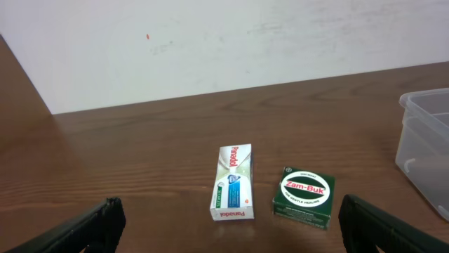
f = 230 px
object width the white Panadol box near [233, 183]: 47 millimeters.
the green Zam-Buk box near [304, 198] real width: 62 millimeters.
